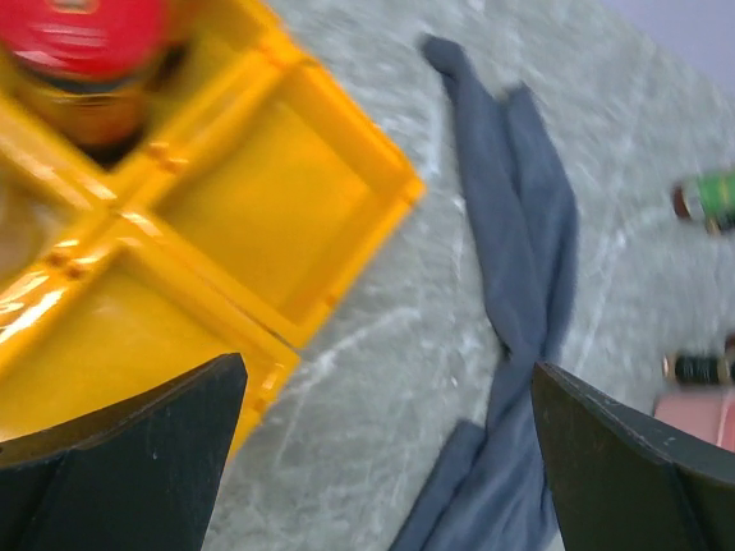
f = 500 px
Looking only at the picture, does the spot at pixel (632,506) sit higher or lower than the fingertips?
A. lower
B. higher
A.
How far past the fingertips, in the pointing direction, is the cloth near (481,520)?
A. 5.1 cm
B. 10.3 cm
A.
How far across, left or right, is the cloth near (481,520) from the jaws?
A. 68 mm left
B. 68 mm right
B.
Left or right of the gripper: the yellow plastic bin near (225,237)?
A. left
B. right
A.
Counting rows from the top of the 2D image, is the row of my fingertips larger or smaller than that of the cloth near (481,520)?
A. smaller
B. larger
A.
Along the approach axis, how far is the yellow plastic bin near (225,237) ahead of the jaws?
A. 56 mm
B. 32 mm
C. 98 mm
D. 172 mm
D.
